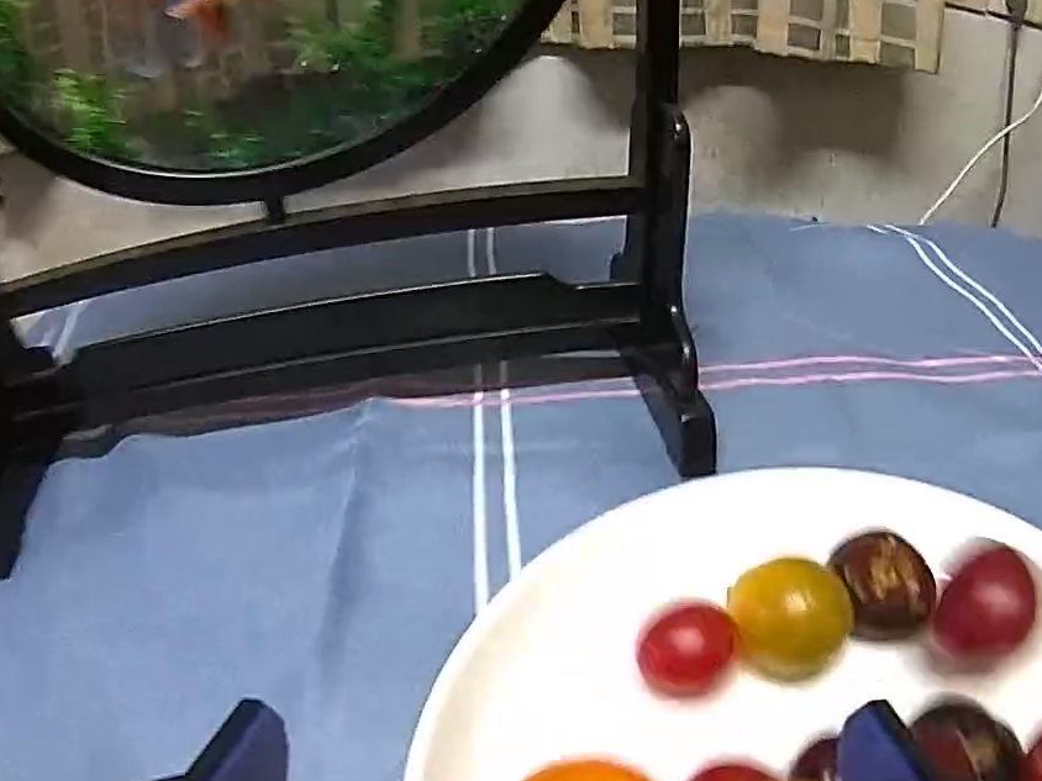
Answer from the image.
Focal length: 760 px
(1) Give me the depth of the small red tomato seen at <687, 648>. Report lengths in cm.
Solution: I'd estimate 21.8 cm.
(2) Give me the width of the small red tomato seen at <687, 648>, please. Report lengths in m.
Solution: I'd put it at 0.031 m.
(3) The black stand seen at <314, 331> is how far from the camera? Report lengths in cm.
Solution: About 33.7 cm from the camera.
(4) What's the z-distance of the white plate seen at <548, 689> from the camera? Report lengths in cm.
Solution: Maybe 22.3 cm.
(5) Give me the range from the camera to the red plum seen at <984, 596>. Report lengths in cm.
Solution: I'd say 20.4 cm.
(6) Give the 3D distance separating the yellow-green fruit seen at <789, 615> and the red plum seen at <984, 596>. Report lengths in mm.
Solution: Around 62 mm.
